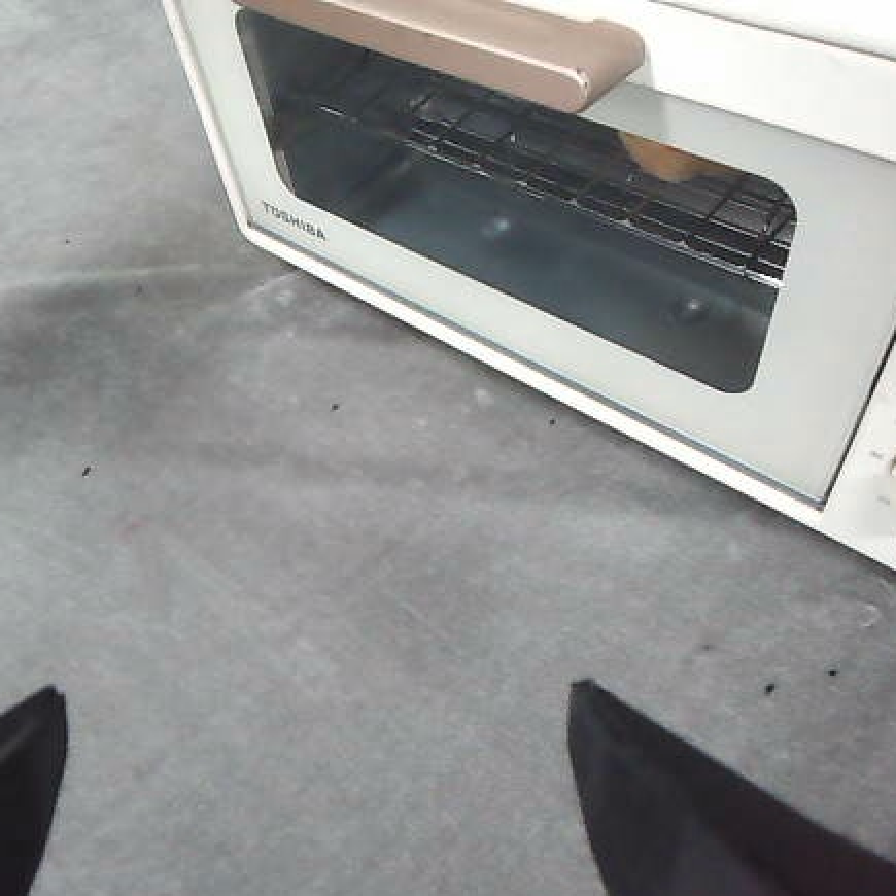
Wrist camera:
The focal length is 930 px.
Question: Is a small rightward camera yaw a good way to centre the oven @ 664,211? Answer in JSON.
Answer: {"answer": "yes"}

Question: For the oven @ 664,211 to come late in a sideways sweep across the picture, which side should the sweep start on, left or right? Answer in JSON.
Answer: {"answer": "left"}

Question: Would it be wrong to say the gripper is to the left of the handle @ 559,62 in the wrist camera image? Answer in JSON.
Answer: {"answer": "no"}

